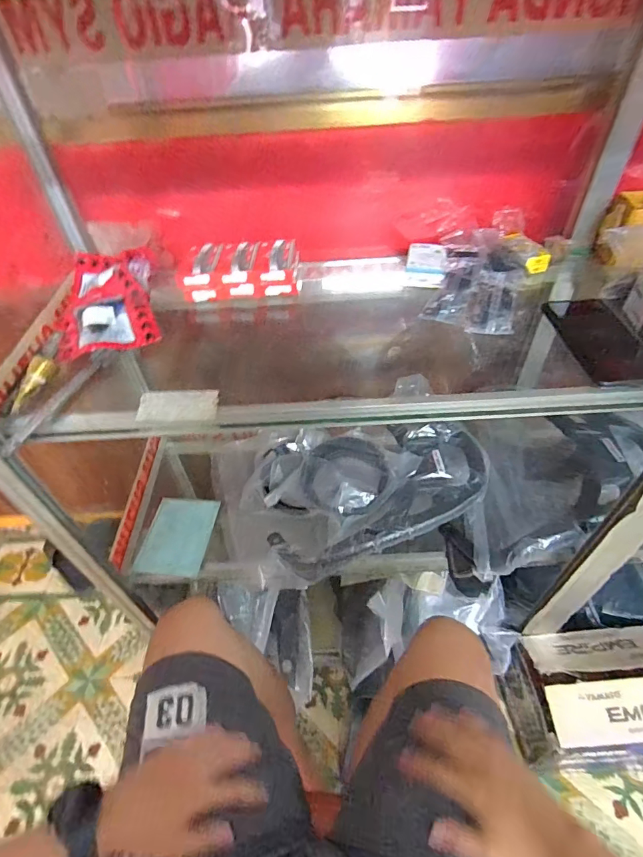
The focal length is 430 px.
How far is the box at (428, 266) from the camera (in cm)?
65.5
